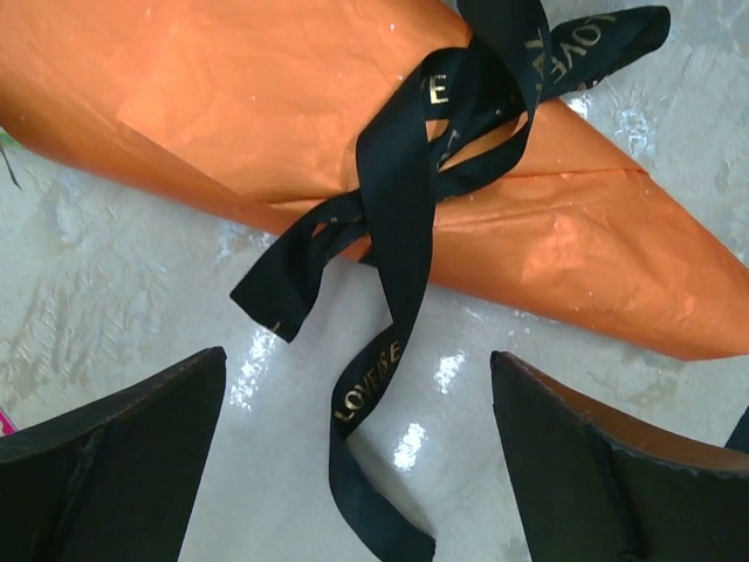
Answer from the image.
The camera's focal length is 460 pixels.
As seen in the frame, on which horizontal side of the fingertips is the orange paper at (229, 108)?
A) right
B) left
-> B
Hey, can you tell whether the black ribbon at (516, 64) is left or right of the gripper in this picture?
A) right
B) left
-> A
